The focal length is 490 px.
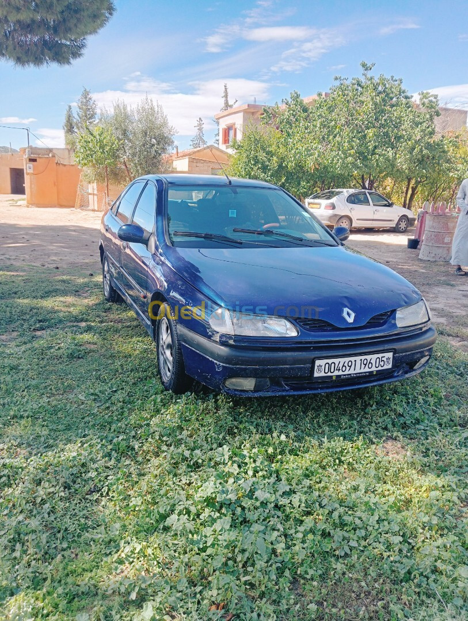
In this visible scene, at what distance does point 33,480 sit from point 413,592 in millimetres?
1874

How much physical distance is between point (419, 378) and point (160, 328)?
210 centimetres

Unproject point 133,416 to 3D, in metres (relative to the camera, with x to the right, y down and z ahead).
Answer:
(-0.66, 0.69, 3.25)

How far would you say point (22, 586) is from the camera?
194 cm

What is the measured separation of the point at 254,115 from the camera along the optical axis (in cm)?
3091

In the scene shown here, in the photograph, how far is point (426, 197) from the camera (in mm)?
22016

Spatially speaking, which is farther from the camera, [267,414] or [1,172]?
[1,172]

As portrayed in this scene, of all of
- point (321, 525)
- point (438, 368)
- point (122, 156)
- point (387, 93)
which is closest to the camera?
point (321, 525)

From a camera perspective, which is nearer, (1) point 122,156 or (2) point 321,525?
(2) point 321,525

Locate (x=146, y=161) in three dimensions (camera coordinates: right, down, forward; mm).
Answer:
(-4156, -7095, 23438)

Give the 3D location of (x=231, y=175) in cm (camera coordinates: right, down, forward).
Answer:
(-11, -508, 1850)

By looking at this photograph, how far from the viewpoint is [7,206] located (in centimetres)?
2630

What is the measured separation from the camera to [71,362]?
419 cm

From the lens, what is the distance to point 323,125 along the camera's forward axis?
18.6 meters

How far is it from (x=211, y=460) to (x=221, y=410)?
518 mm

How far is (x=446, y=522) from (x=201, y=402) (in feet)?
5.40

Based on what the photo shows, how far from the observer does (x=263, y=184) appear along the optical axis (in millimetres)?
4930

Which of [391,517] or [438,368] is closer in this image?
[391,517]

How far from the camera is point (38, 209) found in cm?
2567

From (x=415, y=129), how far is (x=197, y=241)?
1704 centimetres

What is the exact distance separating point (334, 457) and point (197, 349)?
103cm

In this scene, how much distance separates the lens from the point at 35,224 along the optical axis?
56.4 ft

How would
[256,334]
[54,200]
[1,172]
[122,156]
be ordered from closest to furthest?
[256,334], [122,156], [54,200], [1,172]
